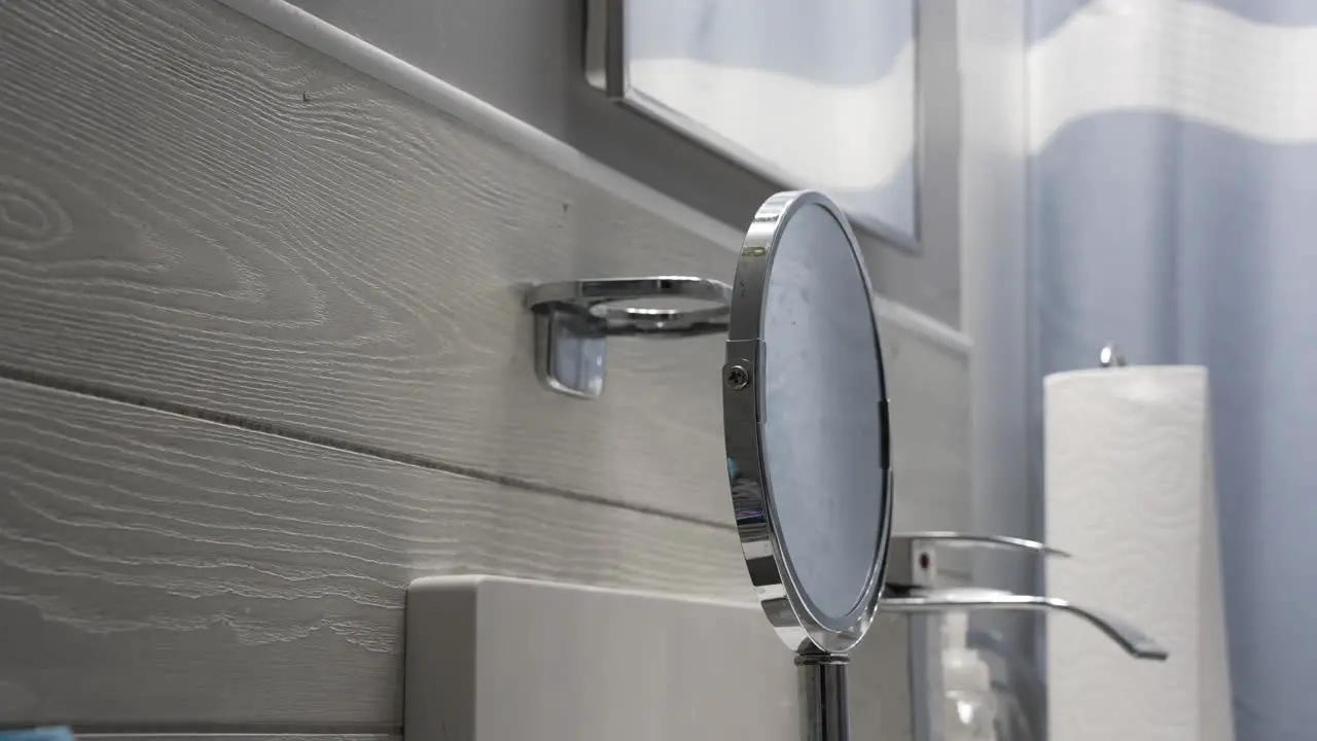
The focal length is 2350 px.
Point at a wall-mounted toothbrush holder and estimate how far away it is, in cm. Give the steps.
Position in the image: (605, 318)
Edge pixels: (536, 345), (732, 291)
Span in the image = √((732 - 536)² + (345 - 291)²) = 203 px
Physical span ≈ 8.6 cm
Depth = focal length · physical span / span in the image = 2350 · 8.6 / 203 = 99.6 cm
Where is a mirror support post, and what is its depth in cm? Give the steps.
Position in the image: (823, 697)
Edge pixels: (819, 653), (827, 740)
Span in the image = √((827 - 819)² + (740 - 653)²) = 87 px
Physical span ≈ 3.2 cm
Depth = focal length · physical span / span in the image = 2350 · 3.2 / 87 = 86.4 cm
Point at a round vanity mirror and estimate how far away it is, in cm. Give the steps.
Position in the image: (807, 425)
Edge pixels: (794, 196), (822, 650)
Span in the image = √((822 - 794)² + (650 - 196)²) = 455 px
Physical span ≈ 17.0 cm
Depth = focal length · physical span / span in the image = 2350 · 17.0 / 455 = 87.8 cm
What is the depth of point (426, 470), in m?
0.916
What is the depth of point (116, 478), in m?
0.773
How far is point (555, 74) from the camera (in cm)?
103.2
